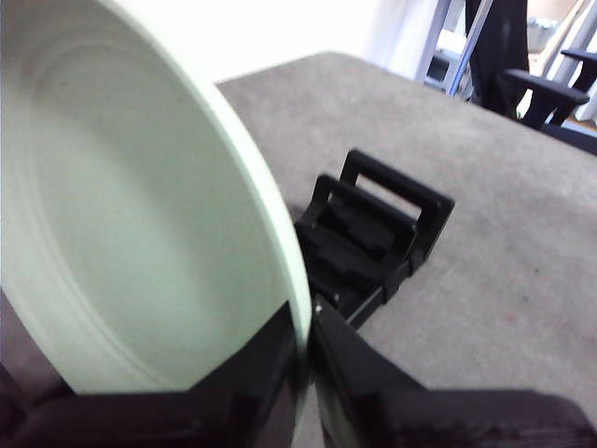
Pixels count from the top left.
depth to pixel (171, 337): 17.9 centimetres
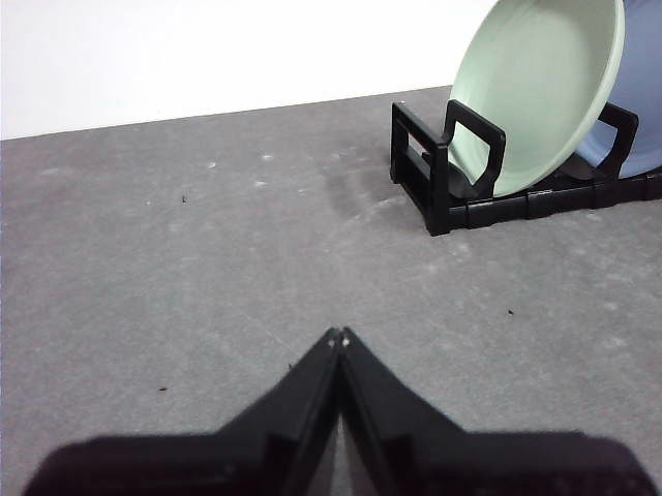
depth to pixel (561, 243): 36.8 centimetres
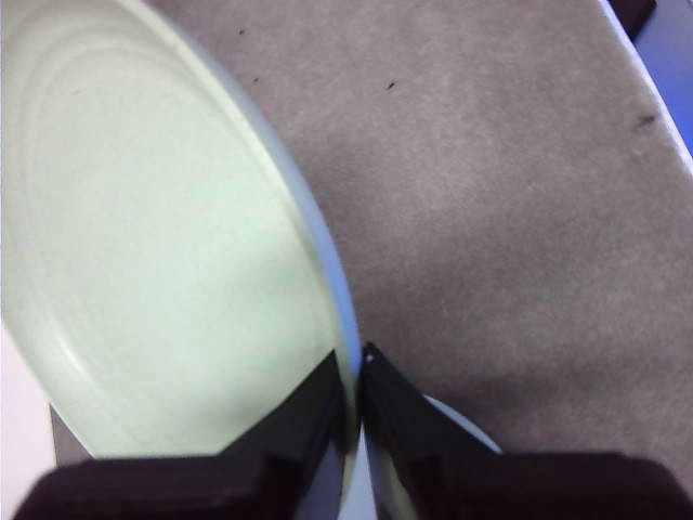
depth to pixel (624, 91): 24.9 centimetres
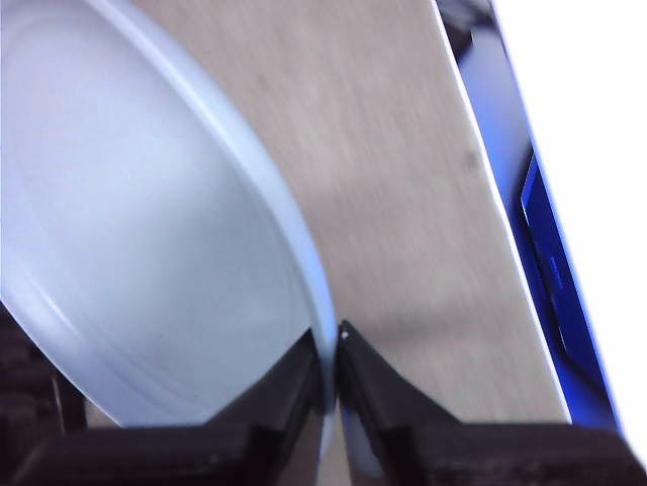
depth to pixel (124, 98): 13.8 centimetres
